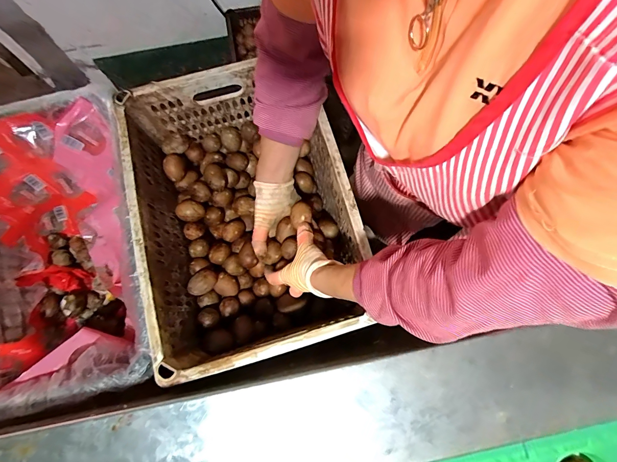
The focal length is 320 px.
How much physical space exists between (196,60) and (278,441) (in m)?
1.36

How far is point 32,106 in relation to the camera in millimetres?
501

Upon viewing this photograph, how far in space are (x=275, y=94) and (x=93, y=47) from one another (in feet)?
3.63

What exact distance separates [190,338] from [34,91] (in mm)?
1666

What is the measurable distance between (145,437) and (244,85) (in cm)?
51.8

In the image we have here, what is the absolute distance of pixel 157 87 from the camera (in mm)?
502

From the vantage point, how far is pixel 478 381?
371 mm

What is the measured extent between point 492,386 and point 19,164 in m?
0.80

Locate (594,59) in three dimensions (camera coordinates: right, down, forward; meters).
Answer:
(0.110, -0.066, 0.124)

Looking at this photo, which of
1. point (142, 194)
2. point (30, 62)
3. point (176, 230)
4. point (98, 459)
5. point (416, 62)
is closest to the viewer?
point (416, 62)

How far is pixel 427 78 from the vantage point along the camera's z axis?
216mm

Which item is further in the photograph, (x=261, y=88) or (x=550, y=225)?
(x=261, y=88)

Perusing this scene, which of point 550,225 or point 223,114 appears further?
point 223,114

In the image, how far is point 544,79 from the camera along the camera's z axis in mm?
148

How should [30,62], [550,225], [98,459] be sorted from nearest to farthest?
[550,225]
[98,459]
[30,62]

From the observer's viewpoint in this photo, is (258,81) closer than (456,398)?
No

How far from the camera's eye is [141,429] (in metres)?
0.36

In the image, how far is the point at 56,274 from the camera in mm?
614

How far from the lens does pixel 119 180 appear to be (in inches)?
18.73

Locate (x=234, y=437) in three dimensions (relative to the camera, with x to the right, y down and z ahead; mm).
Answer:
(-83, 234, 365)

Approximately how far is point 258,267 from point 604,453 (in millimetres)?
516

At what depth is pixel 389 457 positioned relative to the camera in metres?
0.35

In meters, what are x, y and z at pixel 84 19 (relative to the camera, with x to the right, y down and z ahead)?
(-0.745, -0.706, 1.074)
